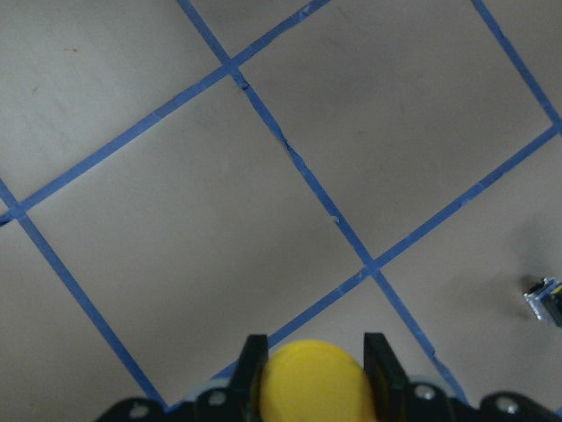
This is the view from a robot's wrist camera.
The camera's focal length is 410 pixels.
[INFO] viewer distance to point x=259, y=88: 395 millimeters
[INFO] camera-to-point x=146, y=38 distance: 389 millimeters
[INFO] direct distance point x=259, y=88–point x=206, y=111: 55 millimeters
[INFO] range to point x=206, y=111: 393 millimeters
[INFO] point x=106, y=170 observed depth: 388 millimeters
